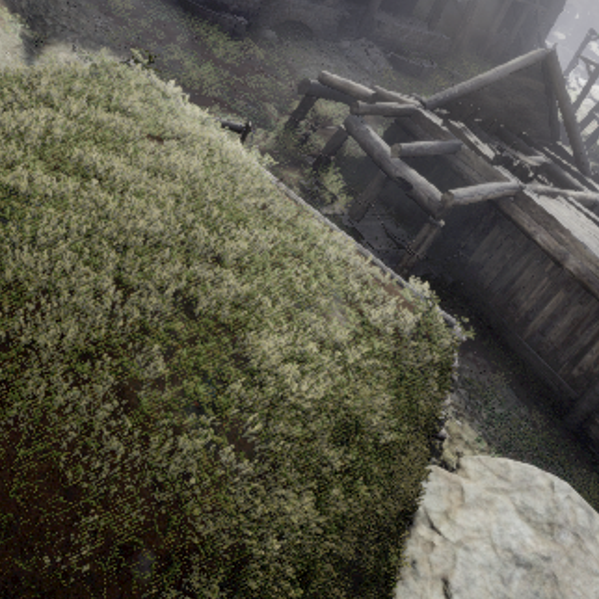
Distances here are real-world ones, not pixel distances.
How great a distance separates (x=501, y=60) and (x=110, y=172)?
35.3 m

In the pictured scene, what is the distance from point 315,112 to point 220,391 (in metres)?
16.6

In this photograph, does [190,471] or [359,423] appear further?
[359,423]

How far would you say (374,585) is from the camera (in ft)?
29.3

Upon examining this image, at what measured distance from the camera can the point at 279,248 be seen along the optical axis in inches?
343

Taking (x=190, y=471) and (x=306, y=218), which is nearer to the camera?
(x=190, y=471)

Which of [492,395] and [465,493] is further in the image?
[492,395]

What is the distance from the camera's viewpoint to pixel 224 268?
310 inches

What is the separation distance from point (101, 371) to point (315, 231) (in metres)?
4.36

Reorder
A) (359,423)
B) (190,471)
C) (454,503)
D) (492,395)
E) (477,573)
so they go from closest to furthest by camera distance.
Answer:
1. (190,471)
2. (359,423)
3. (477,573)
4. (454,503)
5. (492,395)

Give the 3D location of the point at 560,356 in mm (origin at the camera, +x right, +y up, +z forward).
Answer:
(6371, -1297, 14723)

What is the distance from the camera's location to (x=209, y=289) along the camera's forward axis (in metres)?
7.38

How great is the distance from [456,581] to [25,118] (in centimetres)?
899

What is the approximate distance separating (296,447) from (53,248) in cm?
364

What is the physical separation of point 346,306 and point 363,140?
895 cm

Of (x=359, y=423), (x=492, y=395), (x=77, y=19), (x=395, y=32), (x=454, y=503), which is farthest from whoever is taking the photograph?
(x=395, y=32)

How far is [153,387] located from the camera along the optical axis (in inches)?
262

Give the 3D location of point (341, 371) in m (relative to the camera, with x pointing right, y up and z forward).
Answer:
(0.54, -0.85, 7.85)

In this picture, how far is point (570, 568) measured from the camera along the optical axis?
975 cm

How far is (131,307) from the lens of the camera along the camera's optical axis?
23.2 ft

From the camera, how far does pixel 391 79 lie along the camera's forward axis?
26.5m

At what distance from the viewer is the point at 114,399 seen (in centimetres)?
644

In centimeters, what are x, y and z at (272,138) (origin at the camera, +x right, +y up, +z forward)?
(-87, 522, 1864)
